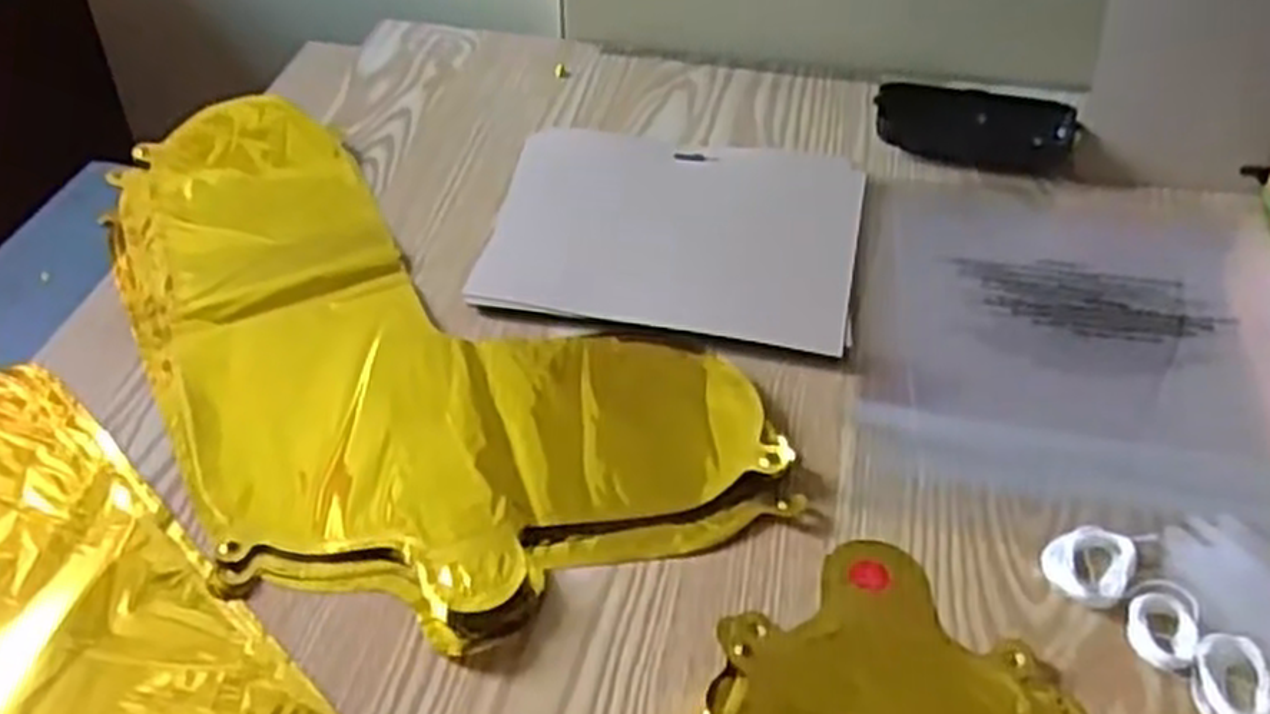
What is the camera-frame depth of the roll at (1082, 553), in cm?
42.8
